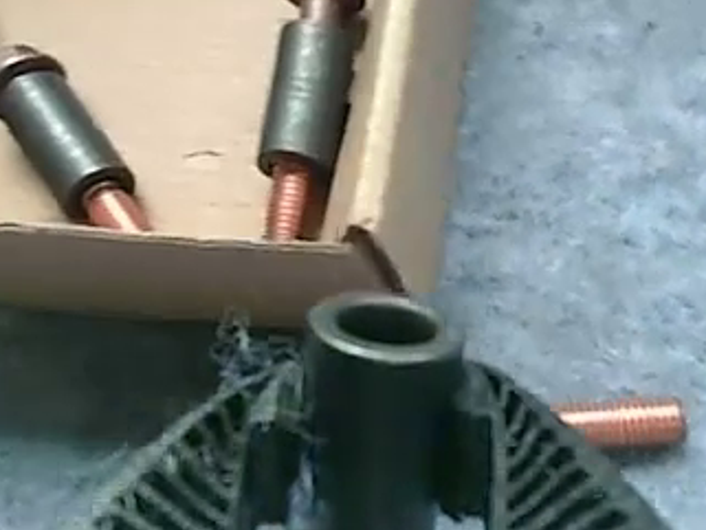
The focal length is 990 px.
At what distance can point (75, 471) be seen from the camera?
213 millimetres

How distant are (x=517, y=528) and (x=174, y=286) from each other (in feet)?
0.38

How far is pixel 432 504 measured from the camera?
0.11m

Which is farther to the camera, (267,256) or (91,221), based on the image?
(91,221)

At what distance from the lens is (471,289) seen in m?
0.20

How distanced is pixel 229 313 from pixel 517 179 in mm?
67

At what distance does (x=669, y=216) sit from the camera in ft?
0.66

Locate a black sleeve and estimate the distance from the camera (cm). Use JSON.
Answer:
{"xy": [368, 451], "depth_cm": 10.6}

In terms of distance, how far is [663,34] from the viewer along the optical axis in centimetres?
21.5

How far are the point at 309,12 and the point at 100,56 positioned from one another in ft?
0.19

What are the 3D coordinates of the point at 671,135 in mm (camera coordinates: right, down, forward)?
(68, -28, 206)

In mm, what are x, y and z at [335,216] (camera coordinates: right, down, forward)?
(-3, -9, 178)

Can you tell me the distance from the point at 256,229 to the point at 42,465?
0.07 metres

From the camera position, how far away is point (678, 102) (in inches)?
8.21

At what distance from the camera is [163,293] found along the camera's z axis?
200 millimetres

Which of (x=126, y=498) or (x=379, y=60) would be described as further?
(x=379, y=60)

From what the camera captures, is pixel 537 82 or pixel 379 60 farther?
pixel 537 82

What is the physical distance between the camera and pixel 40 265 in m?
0.19
